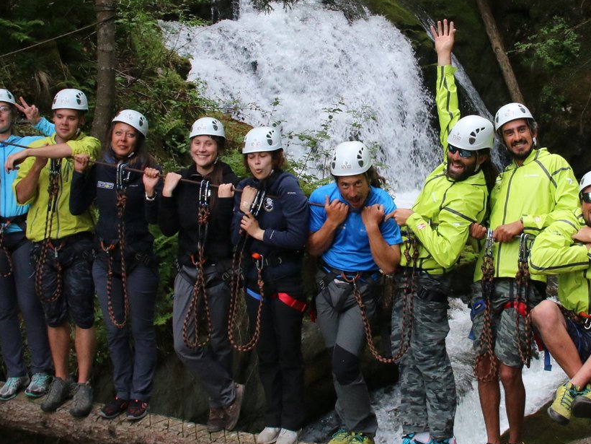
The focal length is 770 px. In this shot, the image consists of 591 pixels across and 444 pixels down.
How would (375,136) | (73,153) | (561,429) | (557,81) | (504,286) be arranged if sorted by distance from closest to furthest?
(504,286) < (73,153) < (561,429) < (375,136) < (557,81)

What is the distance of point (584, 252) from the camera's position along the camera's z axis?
4.38 metres

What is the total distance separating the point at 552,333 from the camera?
4.52 meters

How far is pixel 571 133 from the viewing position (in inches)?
676

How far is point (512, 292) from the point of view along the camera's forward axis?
4674 mm

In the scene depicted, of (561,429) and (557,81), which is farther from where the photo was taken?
(557,81)

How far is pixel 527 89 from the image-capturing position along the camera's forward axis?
17396 millimetres

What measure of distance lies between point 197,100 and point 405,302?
17.4ft

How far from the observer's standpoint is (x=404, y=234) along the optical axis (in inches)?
191

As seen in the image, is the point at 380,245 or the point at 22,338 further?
the point at 22,338

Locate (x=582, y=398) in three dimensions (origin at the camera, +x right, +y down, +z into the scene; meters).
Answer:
(1.63, 1.00, 4.28)

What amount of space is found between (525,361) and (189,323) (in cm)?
231

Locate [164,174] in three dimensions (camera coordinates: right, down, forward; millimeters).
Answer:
(-942, -350, 5764)

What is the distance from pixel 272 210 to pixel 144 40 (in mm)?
5140

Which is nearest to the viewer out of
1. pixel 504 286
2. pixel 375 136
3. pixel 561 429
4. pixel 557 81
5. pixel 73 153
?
pixel 504 286

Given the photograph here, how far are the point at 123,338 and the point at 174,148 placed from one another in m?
3.35

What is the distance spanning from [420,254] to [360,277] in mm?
456

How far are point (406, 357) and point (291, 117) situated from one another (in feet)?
27.3

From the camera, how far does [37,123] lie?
6406 millimetres

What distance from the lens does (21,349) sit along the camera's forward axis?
6083 mm

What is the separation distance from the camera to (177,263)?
5570mm

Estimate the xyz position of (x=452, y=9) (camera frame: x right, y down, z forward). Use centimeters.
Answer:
(361, -487, 1743)

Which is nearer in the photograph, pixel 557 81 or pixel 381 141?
pixel 381 141
